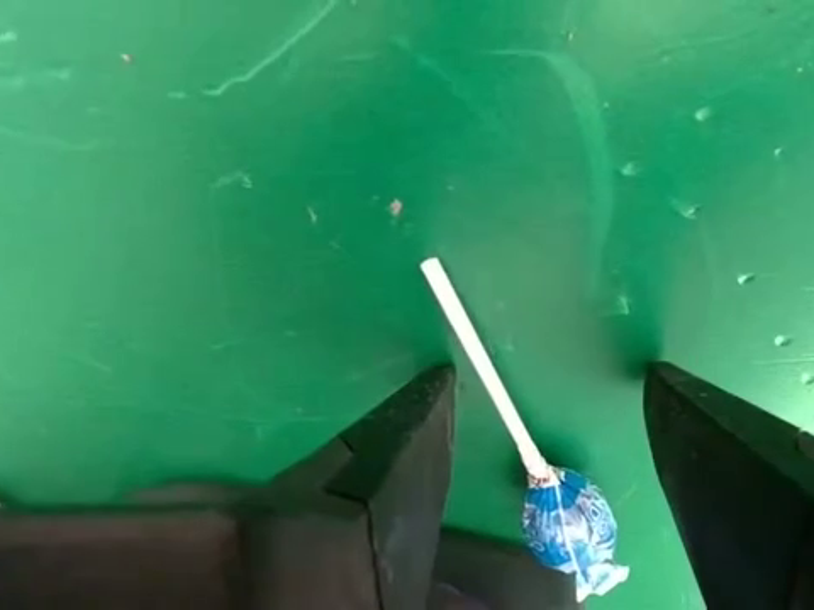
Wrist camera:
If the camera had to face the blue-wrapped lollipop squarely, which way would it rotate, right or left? right
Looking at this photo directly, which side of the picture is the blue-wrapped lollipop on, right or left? right
